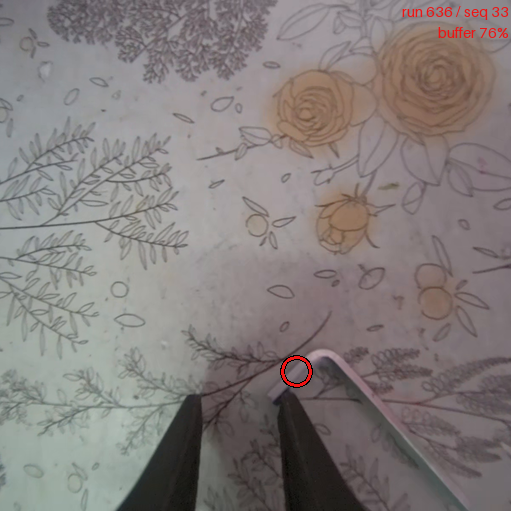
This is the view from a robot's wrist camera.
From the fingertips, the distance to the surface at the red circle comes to 2 cm.
